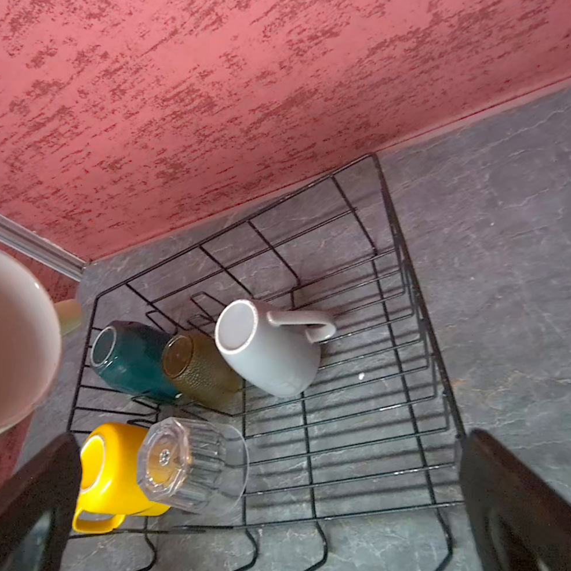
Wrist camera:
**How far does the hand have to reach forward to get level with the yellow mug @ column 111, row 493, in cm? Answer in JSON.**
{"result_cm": 18}

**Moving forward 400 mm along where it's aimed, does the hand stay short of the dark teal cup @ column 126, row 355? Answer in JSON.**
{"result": false}

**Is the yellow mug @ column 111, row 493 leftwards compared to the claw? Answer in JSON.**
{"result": true}

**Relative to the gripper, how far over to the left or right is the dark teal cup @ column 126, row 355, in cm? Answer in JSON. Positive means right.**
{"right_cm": -17}

